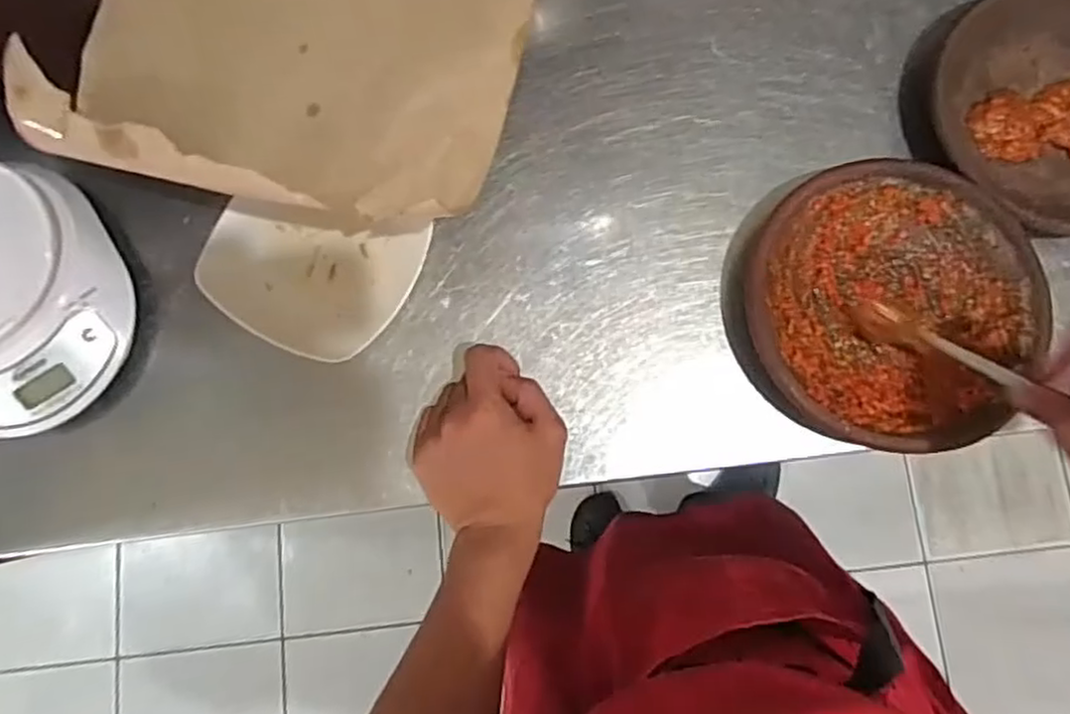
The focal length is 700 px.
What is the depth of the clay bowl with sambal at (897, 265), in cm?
50.1
